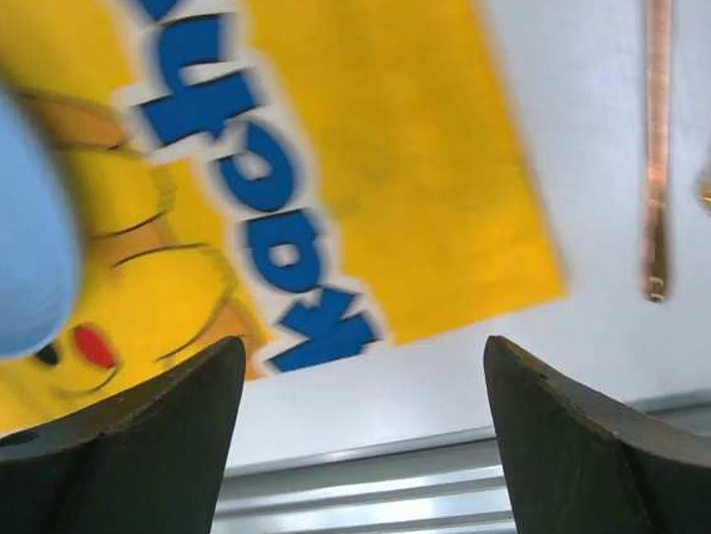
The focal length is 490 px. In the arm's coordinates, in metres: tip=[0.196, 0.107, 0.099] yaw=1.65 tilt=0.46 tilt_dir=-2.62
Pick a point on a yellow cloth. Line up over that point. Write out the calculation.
Yellow cloth: at (384, 99)
Where the gripper would land: (407, 233)
Error right in the image: about -0.012 m
Error up in the image: about 0.060 m
Image right, in the arm's axes = (cos(yaw), sin(yaw)) = (cos(1.65), sin(1.65)) = (-0.079, 0.997)
Image up, in the arm's axes = (-sin(yaw), cos(yaw)) = (-0.997, -0.079)
Move = error right * image right + error up * image up = -0.012 * (-0.079, 0.997) + 0.060 * (-0.997, -0.079) = (-0.059, -0.017) m
Target = tip + move = (0.196, 0.107) + (-0.059, -0.017) = (0.137, 0.090) m
Length of the move = sqrt((-0.059)^2 + (-0.017)^2) = 0.061 m
Lined up already (within 0.02 m)? 0.061 >= 0.02, so no
